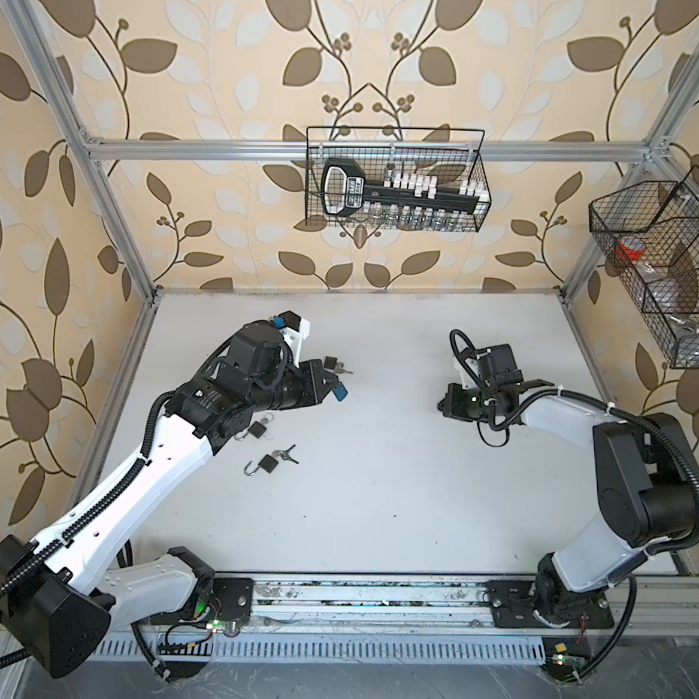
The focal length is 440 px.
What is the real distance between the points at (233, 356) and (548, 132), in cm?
81.9
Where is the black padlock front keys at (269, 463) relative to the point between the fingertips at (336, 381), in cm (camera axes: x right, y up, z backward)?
-13.9, -18.9, -18.0
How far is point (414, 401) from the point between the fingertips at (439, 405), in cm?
5.8
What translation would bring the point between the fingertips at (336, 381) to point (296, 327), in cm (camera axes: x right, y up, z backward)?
-6.3, 8.8, 5.5
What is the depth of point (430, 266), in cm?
120.5
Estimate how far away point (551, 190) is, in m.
1.032
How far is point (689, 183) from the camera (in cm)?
83.7
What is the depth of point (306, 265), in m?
1.197
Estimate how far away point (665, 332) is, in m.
0.660
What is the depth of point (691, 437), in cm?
84.1
